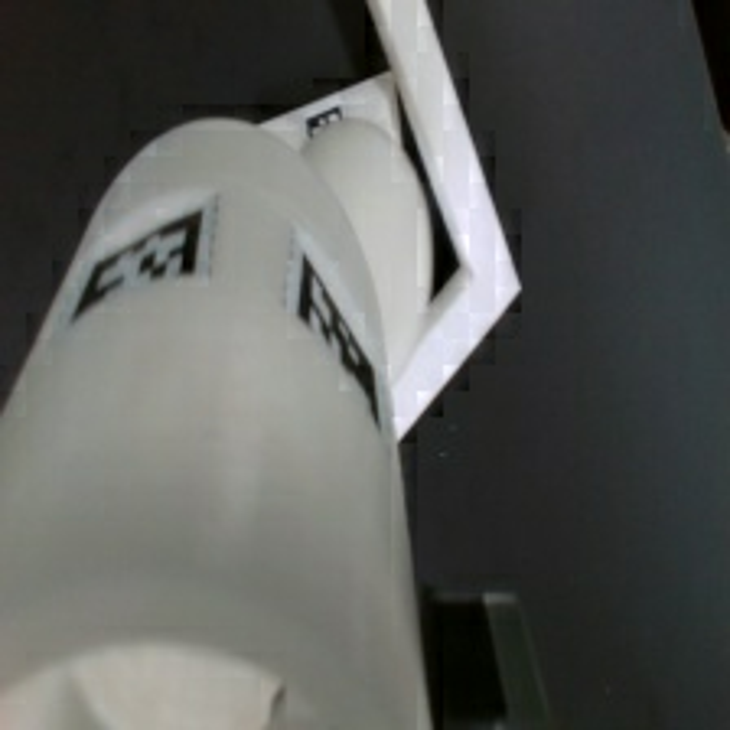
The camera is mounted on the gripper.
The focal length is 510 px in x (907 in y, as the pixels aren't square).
Q: Would the surface at (141, 102) be farther from the viewpoint than the surface at (653, 532)?
A: no
Q: The surface at (699, 617) — depth? I need it in centimetres. Digits only.
A: 36.0
Q: Need depth of the surface at (679, 122) from the camera. I need it in centimetres. Digits only.
A: 32.0
Q: The surface at (477, 487): less than 61 centimetres from camera?
A: yes
